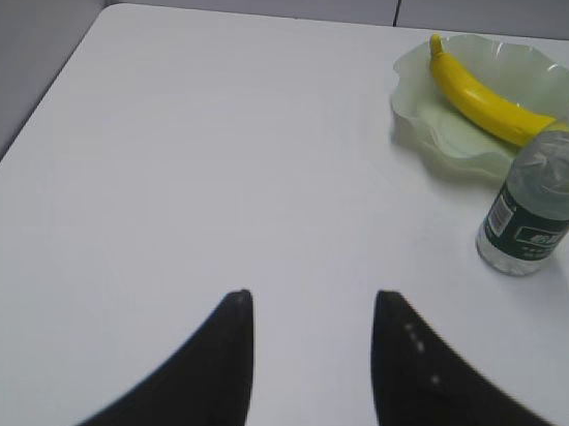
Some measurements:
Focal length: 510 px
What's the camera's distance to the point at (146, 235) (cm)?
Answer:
approx. 43 cm
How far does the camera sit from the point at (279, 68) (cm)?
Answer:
approx. 61 cm
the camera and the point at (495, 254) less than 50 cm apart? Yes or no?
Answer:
yes
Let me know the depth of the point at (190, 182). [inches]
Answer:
approx. 19 in
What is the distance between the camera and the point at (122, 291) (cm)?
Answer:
approx. 40 cm
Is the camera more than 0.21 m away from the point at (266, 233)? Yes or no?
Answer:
yes
